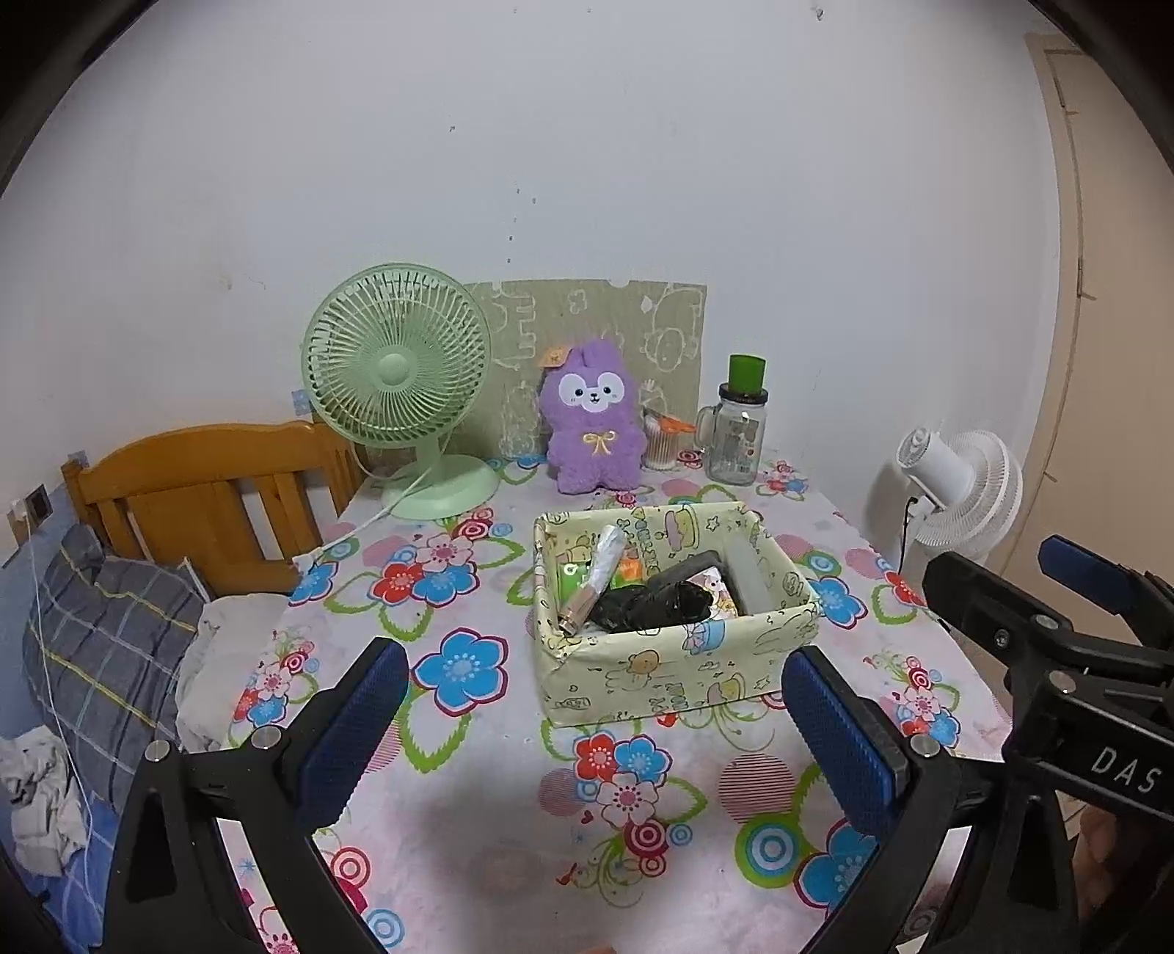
If the green desk fan were nudged slightly to the left from the camera's view, would the green desk fan and the purple plush toy end up closer together or further apart?

Further apart

To nest the green desk fan onto the purple plush toy, which horizontal direction must the green desk fan move as the camera sees it: right or left?

Right

